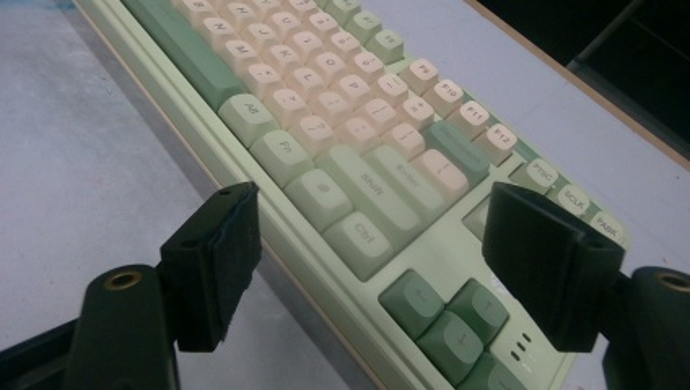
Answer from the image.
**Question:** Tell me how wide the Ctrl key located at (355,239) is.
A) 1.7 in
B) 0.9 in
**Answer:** B

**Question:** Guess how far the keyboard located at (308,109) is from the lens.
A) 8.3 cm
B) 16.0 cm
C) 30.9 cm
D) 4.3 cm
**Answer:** B

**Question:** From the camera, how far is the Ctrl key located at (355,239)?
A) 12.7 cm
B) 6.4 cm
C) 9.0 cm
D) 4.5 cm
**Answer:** A

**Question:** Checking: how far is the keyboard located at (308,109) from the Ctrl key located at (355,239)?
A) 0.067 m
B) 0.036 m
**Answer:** A

